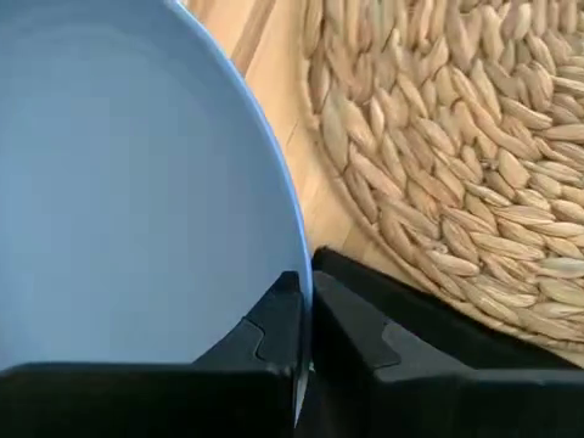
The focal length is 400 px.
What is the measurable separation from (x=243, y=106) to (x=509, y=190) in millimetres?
205

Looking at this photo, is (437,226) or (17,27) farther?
(437,226)

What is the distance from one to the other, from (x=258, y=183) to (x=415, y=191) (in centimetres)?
16.4

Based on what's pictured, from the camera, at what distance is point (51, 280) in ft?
0.450

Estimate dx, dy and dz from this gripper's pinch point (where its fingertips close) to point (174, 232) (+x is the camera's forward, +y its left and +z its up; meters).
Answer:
(0.012, 0.041, 0.016)

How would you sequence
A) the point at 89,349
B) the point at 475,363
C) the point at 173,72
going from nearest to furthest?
1. the point at 173,72
2. the point at 89,349
3. the point at 475,363

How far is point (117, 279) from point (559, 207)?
9.87 inches

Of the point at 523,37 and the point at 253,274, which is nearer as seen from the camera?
the point at 253,274

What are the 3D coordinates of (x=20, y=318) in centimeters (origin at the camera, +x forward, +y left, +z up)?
(13.9, 10.1, -3.7)

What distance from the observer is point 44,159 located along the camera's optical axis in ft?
0.425

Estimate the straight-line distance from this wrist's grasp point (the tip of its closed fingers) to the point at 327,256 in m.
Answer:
0.138

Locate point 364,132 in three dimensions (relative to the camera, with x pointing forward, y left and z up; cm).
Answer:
(25.4, -4.5, 5.5)

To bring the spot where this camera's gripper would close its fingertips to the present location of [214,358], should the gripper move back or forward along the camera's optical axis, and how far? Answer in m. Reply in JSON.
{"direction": "back", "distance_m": 0.051}

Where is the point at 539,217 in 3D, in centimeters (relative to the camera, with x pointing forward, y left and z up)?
(24.5, -14.9, 0.1)

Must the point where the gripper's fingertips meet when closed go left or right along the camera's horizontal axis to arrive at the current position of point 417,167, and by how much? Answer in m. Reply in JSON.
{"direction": "right", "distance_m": 0.074}

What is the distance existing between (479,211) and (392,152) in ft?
0.209

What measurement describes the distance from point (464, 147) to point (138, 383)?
0.255 meters

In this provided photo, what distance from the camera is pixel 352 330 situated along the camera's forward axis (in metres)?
0.071

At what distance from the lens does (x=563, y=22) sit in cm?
25.5

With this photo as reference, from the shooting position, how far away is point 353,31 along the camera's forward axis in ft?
0.847

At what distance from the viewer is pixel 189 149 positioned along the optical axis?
11.5 cm

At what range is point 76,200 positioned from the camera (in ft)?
0.426

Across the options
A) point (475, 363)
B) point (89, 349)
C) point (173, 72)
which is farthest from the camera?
point (475, 363)

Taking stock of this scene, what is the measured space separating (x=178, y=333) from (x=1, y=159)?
8.8 centimetres

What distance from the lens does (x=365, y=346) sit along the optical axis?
0.214ft

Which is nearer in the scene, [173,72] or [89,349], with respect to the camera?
[173,72]

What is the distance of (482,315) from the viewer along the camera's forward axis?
0.242 m
